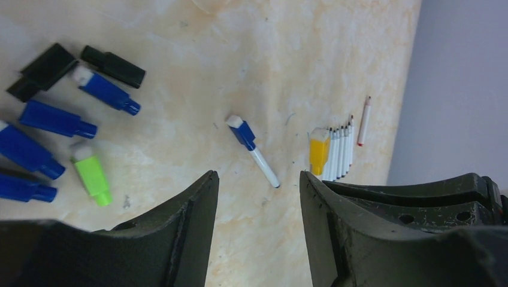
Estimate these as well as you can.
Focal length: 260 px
Is my end effector aligned on the white pen barrel at [256, 155] inside 4 centimetres? (yes/no)

no

Which is closer to the end-of-arm tool, the blue cap at [43, 116] or the yellow cap at [320, 134]?

yellow cap

Along the approach direction, how far is the white pen barrel at [256, 155] past the fingertips, in cm? Number only.

7.7

